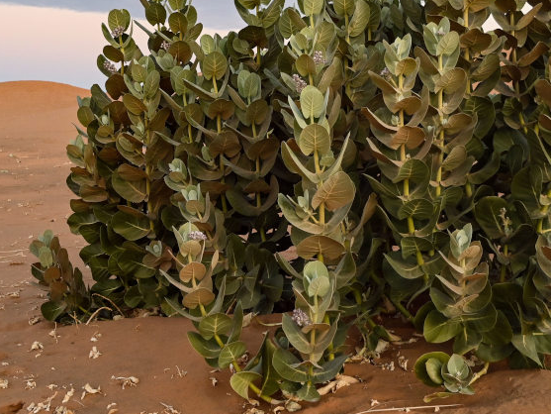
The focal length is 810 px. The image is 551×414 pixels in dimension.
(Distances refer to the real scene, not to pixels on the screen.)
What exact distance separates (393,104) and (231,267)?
1.22 metres

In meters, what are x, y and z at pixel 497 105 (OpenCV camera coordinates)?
(1.21, -0.56, 4.53)

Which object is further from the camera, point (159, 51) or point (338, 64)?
point (159, 51)

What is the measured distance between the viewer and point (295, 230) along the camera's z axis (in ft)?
11.6

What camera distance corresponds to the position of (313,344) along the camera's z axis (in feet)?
10.6

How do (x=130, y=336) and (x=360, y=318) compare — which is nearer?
(x=360, y=318)

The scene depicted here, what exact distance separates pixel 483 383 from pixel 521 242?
0.65 m

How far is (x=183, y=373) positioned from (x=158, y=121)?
4.37 ft

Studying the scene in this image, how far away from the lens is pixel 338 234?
3279mm

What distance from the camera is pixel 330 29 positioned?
337 centimetres

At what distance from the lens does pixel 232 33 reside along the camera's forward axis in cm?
448

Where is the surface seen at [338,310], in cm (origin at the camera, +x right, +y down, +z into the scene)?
(26, 43, 350)

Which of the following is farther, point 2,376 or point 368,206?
point 2,376

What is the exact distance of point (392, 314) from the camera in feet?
14.1

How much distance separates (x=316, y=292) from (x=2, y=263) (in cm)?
614

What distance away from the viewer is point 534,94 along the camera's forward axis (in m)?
4.04

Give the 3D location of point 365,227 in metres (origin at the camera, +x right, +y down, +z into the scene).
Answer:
(0.43, 0.09, 4.00)

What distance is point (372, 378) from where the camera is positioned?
12.0 feet

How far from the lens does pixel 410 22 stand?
420 centimetres

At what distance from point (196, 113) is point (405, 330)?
149 centimetres

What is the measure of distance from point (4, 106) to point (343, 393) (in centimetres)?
4780
